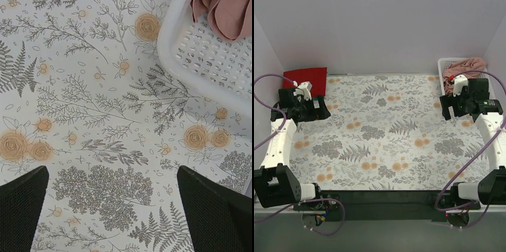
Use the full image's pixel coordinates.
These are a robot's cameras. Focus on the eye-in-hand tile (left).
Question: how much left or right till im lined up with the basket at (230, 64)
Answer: Right 178 mm.

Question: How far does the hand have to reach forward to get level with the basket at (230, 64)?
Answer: 234 mm.

